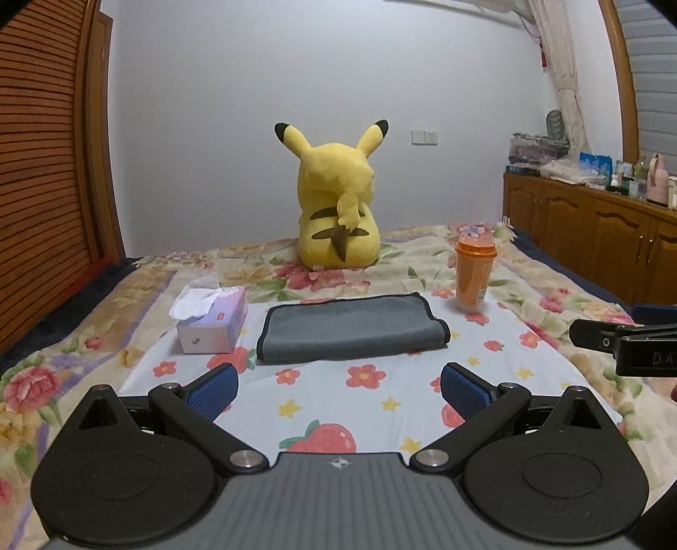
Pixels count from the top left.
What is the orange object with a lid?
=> a cup
Which one is deeper in the image, the light flowered cloth near (339, 406) or the spot at (301, 73)?
=> the spot at (301, 73)
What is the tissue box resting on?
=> The tissue box is on a white cloth printed with flowers, stars and fruit.
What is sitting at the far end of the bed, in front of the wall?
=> a Pikachu plush toy
